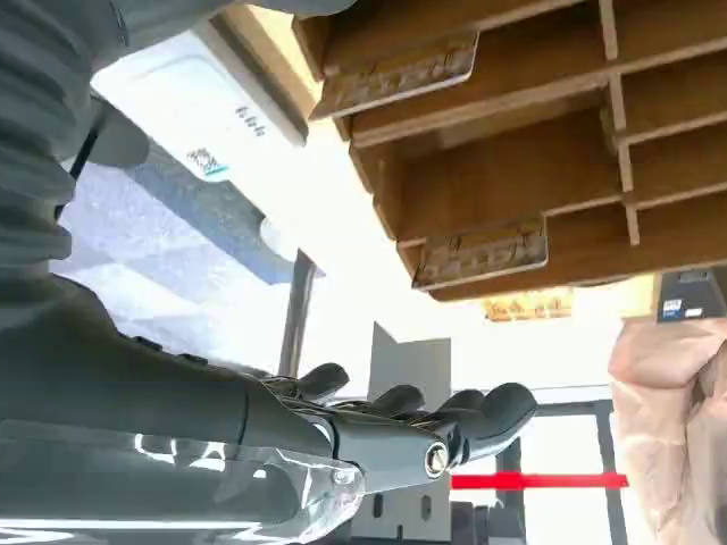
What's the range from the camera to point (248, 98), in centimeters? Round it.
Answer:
28 centimeters
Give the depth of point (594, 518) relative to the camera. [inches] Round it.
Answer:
116 inches
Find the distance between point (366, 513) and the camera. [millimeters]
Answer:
1010 millimeters
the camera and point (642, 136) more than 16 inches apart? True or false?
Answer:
False
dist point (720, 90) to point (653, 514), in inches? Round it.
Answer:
29 inches
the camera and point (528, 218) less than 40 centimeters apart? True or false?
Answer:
True
